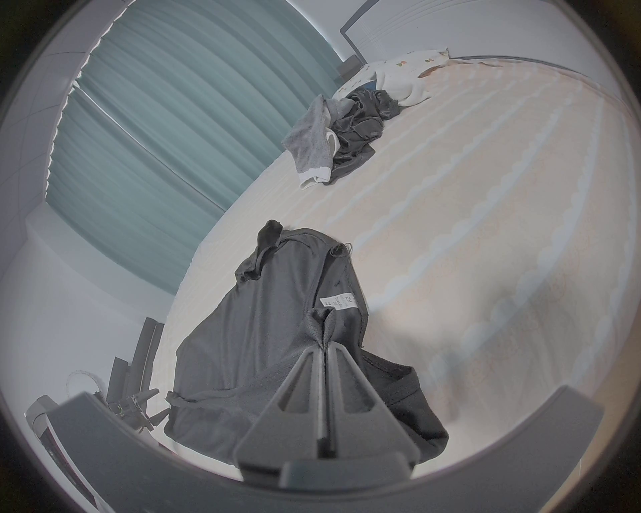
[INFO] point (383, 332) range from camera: 5.4 inches
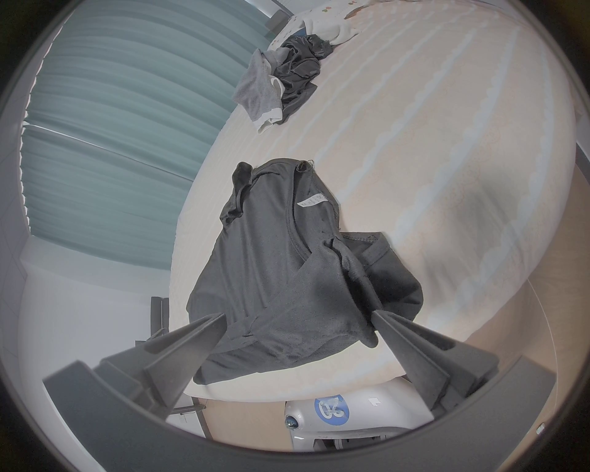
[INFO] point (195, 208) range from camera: 30.0 inches
